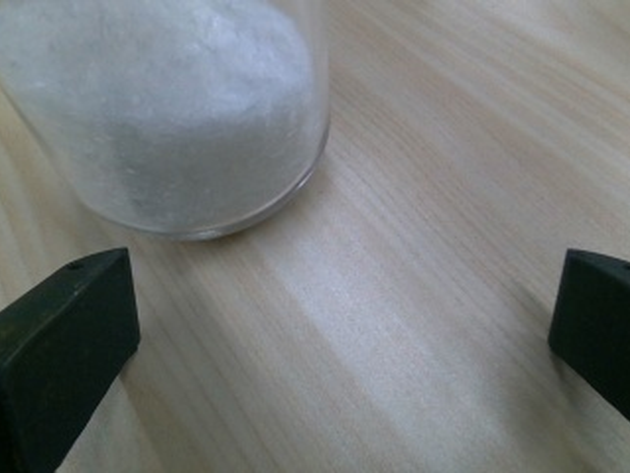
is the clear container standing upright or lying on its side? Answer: it's standing upright.
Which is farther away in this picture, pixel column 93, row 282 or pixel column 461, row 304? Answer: Pixel column 461, row 304
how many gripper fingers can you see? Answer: there are two gripper fingers in view.
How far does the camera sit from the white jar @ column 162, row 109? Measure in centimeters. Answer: 10.1 centimeters
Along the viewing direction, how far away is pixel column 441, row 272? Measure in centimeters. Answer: 15.1 centimeters
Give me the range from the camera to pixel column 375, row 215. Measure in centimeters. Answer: 16.2 centimeters
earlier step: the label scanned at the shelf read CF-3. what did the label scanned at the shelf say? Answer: the label said CF-3.
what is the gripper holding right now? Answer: nothing, it's empty
